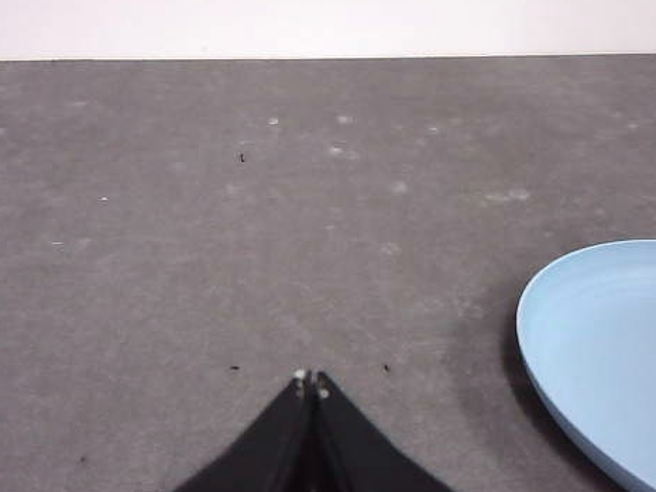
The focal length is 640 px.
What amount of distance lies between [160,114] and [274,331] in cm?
33.1

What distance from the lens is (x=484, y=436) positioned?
27.1 cm

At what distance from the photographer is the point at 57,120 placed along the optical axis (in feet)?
1.845

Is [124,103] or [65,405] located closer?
[65,405]

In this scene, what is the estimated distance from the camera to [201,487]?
0.085m

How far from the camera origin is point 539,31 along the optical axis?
0.757m

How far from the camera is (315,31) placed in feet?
2.394

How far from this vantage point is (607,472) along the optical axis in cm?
24.3

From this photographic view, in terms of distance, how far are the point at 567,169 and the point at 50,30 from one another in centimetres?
55.3

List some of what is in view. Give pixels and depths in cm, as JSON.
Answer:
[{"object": "plate", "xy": [646, 370], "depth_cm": 30.3}]

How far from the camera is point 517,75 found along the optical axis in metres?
0.703

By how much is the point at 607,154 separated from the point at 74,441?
0.455 metres

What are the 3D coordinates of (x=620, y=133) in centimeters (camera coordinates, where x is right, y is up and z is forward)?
(25.4, 9.8, 57.1)

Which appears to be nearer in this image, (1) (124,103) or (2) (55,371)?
(2) (55,371)

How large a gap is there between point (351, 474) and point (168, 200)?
0.375m

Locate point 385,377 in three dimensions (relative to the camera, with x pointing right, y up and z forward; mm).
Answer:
(27, -61, 299)

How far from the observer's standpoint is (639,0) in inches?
29.53

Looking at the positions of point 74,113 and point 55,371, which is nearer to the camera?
point 55,371
